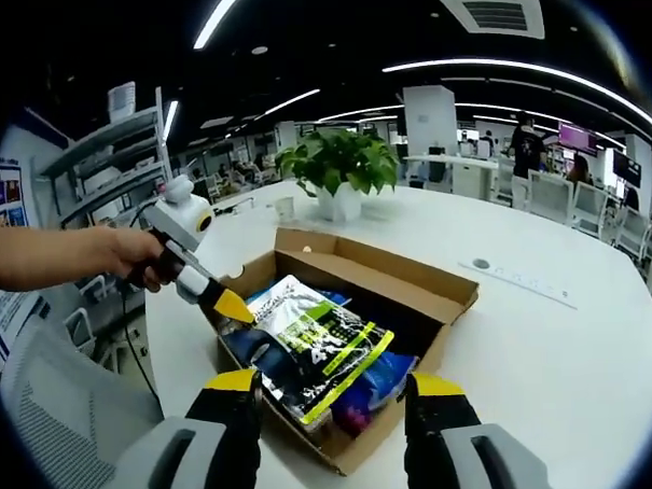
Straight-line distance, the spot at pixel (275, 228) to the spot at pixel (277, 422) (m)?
Roughly 0.631 metres.
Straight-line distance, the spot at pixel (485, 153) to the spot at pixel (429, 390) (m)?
Roughly 5.688 metres.
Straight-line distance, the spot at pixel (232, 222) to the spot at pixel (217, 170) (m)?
Roughly 5.767 metres.
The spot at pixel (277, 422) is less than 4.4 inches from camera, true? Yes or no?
No.
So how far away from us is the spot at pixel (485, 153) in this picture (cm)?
Roughly 394.5 centimetres.
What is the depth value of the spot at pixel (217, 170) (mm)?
Roughly 5663 millimetres.
